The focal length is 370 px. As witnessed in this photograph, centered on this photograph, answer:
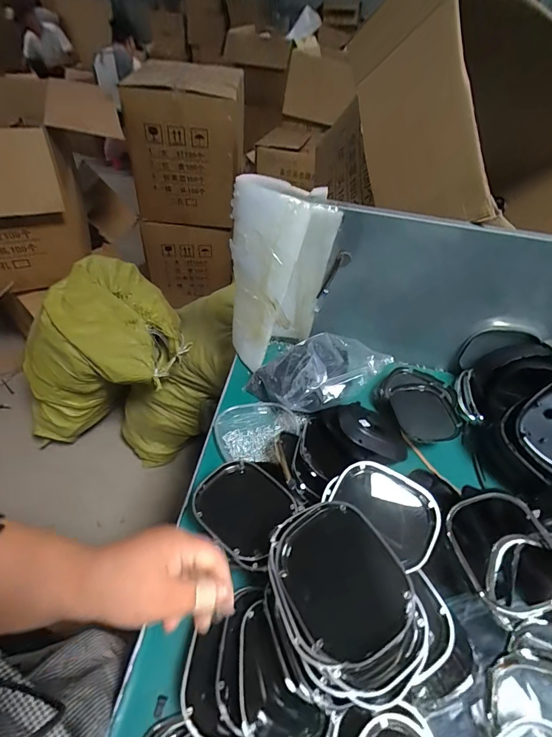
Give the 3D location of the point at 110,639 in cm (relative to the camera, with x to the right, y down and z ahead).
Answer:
(-26.4, 43.1, 58.7)

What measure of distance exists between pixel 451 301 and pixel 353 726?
0.657 metres

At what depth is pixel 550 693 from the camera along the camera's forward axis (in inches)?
16.45

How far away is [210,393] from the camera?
119.6 centimetres

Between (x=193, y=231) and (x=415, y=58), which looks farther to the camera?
(x=193, y=231)

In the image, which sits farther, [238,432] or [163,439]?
[163,439]

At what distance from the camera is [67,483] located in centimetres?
152.8

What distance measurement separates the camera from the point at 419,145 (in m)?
0.802

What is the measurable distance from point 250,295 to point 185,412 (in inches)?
26.74

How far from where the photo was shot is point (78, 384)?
119.0 centimetres

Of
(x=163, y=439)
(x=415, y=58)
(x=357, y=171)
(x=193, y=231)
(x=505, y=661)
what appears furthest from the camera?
(x=193, y=231)

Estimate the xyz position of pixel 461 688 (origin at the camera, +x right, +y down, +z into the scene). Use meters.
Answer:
(0.213, 0.366, 0.423)

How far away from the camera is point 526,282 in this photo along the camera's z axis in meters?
0.657

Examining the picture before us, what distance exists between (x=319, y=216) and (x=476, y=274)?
308mm

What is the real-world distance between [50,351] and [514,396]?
121.5cm

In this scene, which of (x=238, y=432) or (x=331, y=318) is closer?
(x=238, y=432)

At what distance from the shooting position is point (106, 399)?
1297mm

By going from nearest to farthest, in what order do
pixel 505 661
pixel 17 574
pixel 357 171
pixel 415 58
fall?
pixel 17 574 < pixel 505 661 < pixel 415 58 < pixel 357 171

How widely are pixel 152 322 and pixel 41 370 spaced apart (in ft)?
1.357

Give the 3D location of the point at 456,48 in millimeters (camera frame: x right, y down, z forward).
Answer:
(289, -511, 591)

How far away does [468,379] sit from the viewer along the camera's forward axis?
0.782m

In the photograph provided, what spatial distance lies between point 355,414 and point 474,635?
349mm

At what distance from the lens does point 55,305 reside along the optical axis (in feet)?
3.807
